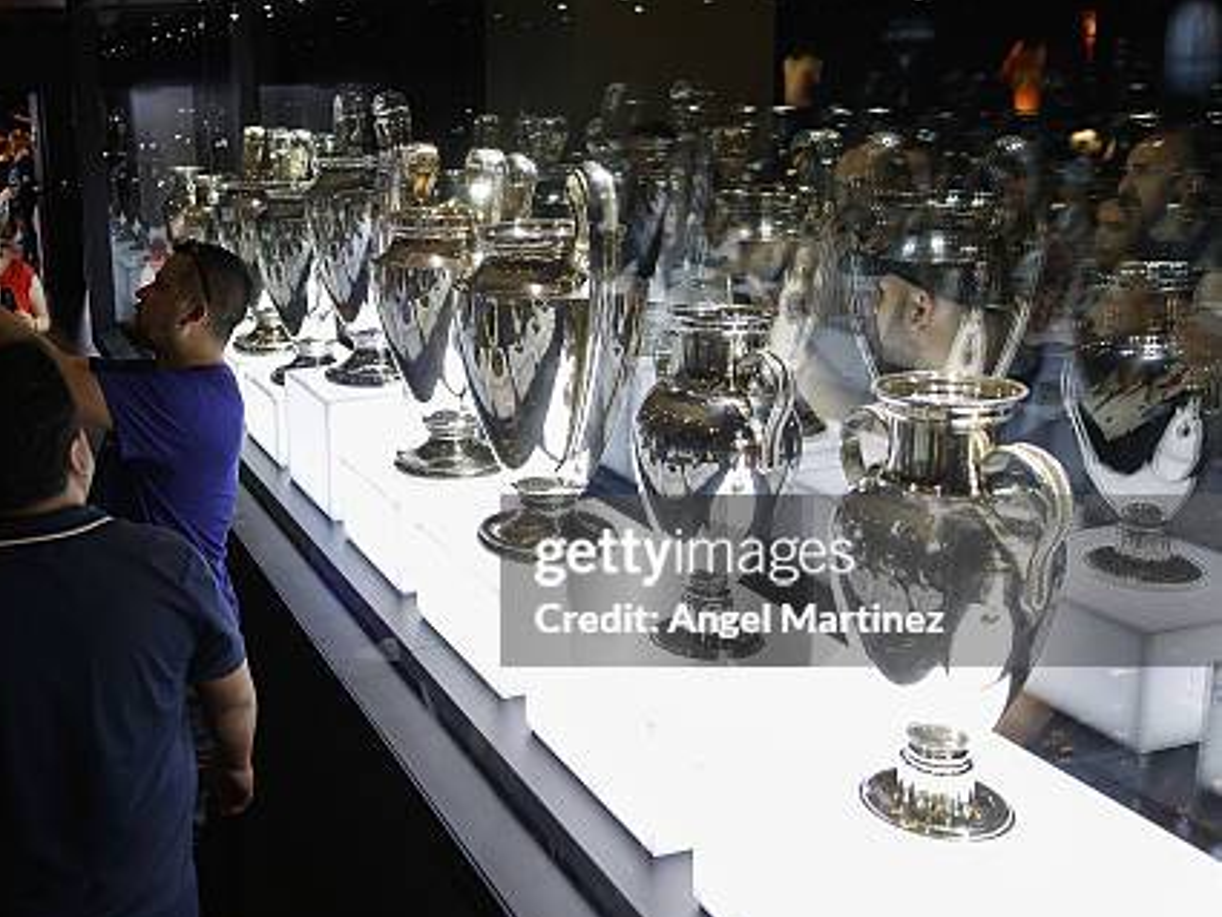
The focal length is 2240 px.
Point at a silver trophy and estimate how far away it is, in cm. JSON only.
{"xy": [947, 570], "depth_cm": 276.2}
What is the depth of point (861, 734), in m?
3.08
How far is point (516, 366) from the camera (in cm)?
362.9
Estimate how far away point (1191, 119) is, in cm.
384.5
